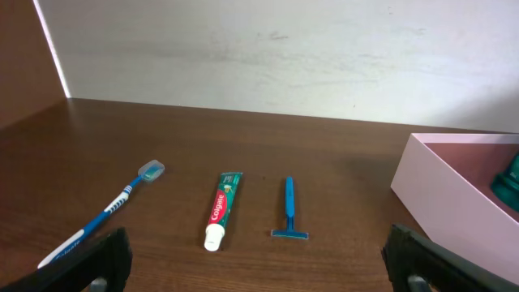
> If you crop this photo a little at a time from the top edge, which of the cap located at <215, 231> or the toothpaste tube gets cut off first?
the toothpaste tube
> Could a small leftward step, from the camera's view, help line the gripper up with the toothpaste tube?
yes
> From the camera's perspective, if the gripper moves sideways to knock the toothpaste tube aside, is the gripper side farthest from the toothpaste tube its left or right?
right
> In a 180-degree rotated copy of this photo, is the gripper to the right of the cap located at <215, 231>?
no
